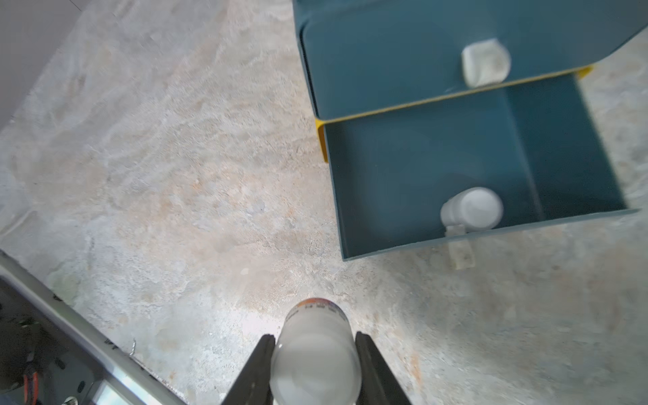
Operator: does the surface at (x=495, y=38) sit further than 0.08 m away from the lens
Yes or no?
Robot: Yes.
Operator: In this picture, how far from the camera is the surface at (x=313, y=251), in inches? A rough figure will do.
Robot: 9 in.
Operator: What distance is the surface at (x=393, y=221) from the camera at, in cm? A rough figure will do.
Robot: 22 cm.
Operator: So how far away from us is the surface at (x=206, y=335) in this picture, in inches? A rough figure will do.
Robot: 9 in.
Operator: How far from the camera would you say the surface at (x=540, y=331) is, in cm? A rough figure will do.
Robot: 19 cm.
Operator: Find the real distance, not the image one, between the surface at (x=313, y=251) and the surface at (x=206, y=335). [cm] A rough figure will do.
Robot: 14 cm.
